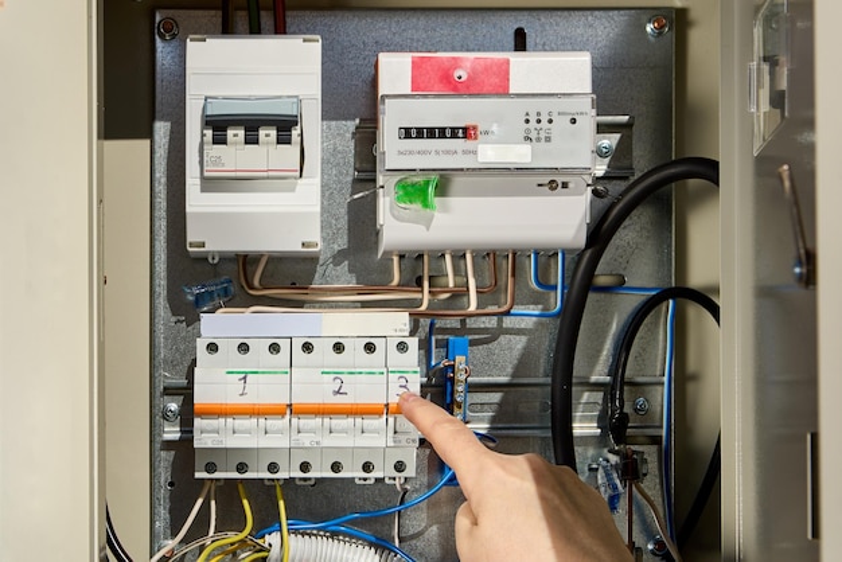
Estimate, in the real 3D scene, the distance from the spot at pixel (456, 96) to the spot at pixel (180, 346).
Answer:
8.5 inches
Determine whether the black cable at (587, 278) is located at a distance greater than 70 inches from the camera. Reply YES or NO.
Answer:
NO
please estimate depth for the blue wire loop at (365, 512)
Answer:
32.4 inches
